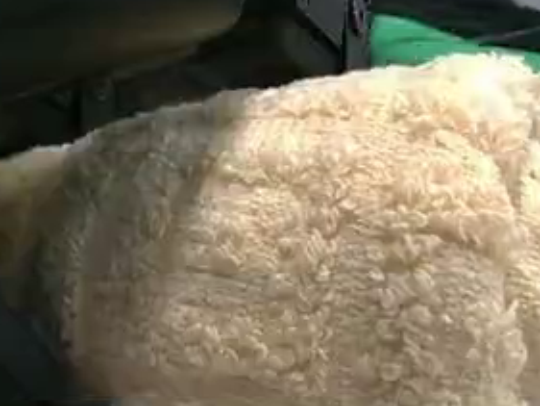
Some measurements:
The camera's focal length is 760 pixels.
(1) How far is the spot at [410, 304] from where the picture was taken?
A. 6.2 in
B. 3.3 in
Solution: B. 3.3 in
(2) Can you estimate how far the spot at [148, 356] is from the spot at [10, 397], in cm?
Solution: 1.6 cm.
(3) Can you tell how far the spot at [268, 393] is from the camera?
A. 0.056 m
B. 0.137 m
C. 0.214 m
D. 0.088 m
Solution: D. 0.088 m
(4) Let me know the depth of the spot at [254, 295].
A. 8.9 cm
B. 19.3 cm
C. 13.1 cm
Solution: A. 8.9 cm
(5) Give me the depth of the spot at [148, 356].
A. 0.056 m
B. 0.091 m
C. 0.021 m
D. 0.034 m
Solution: B. 0.091 m
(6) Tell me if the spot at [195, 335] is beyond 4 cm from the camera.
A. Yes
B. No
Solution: A. Yes
